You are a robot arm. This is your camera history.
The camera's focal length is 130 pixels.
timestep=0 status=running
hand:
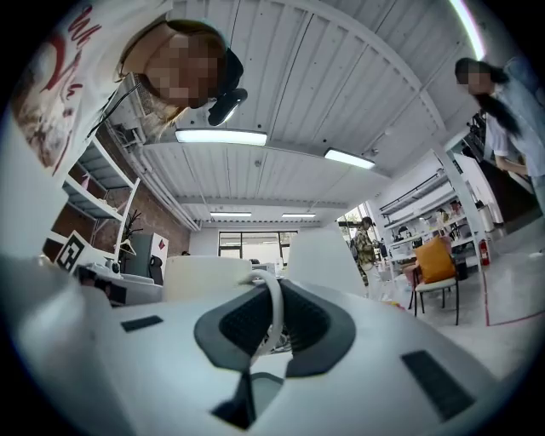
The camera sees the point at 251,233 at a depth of 5.14 m.
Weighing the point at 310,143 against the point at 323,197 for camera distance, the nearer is the point at 310,143.
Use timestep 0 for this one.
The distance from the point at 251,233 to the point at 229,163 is 3.30 m.
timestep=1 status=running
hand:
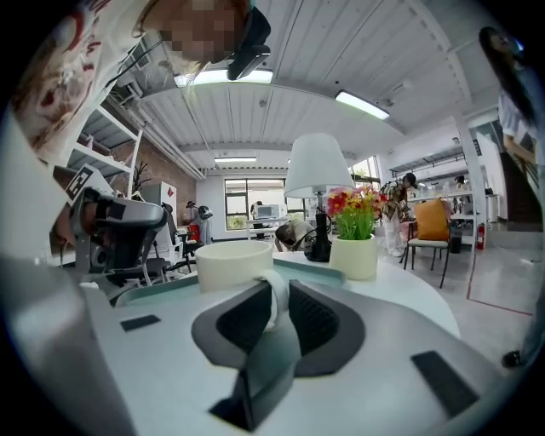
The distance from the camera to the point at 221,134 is 2.65 m.
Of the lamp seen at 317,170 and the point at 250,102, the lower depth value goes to the lamp seen at 317,170.
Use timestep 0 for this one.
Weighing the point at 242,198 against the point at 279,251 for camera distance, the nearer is the point at 242,198.
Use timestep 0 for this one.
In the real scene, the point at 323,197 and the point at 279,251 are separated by 2.76 m, point to point.
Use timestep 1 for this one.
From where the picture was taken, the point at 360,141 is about 3.04 m away.
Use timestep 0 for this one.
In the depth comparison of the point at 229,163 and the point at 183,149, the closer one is the point at 183,149.
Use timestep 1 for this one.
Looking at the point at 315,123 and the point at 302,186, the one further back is the point at 315,123.
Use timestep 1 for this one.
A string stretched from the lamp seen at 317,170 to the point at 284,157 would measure 4.34 m.
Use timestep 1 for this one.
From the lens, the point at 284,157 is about 4.17 m away.
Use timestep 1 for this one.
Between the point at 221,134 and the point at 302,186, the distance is 3.35 m.
